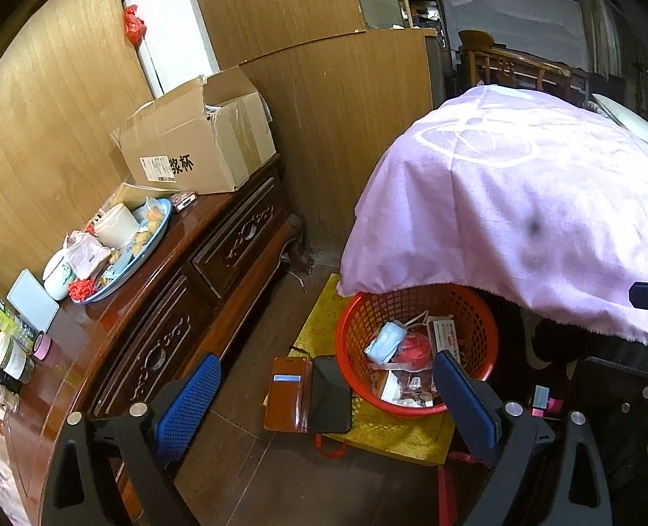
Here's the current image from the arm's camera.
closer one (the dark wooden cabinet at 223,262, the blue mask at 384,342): The blue mask
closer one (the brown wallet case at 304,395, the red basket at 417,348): The red basket
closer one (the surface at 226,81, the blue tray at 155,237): The blue tray at 155,237
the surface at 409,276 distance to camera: 32 centimetres
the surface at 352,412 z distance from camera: 41 centimetres
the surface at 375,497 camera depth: 39 centimetres
